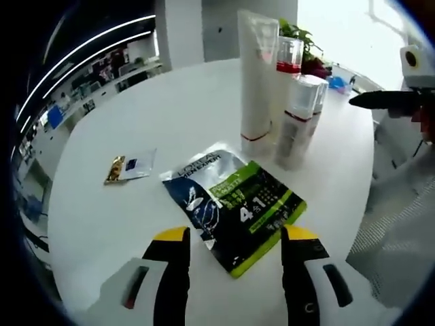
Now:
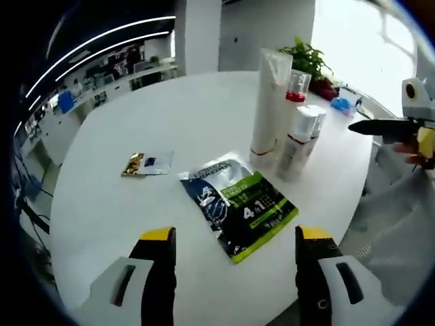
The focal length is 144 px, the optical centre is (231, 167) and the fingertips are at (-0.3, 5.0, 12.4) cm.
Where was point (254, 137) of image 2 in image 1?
[244, 119]
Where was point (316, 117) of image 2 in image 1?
[318, 86]
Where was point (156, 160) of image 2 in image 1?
[137, 161]
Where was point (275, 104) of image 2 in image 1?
[265, 78]
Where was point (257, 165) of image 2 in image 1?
[251, 154]
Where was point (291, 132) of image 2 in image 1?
[290, 108]
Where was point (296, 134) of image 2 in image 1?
[295, 110]
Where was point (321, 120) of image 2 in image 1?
[323, 92]
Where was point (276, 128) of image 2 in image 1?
[270, 107]
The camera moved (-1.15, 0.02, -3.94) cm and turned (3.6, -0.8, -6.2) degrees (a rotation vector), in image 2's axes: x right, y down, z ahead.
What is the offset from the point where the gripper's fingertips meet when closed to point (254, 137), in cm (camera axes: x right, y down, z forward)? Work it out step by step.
In image 1: (244, 119)
Lens distortion: small
Corrected for the turn = (244, 119) rotated by (-3.6, 0.8, 6.2) degrees = (250, 131)
Disparity in y = 131 - 137 = -6 px, too small to triangulate
Estimated depth: about 21.3 cm
Right of the camera: about 3.6 cm
Down from the camera: about -4.5 cm
Offset = (right, down, depth) - fingertips = (3.6, -4.5, 21.3) - (-0.3, 5.0, 12.4) = (3.9, -9.5, 8.9) cm
If I closed now, would that point be between the fingertips? no
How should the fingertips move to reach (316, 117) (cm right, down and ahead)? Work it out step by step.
In image 1: (318, 86)
Lens distortion: too large to triangulate
Estimated depth: about 15.2 cm
Right of the camera: about 10.8 cm
Down from the camera: about -6.4 cm
Offset = (right, down, depth) - fingertips = (10.8, -6.4, 15.2) - (-0.3, 5.0, 12.4) = (11.1, -11.4, 2.8) cm
If I closed now, would that point be between the fingertips? no
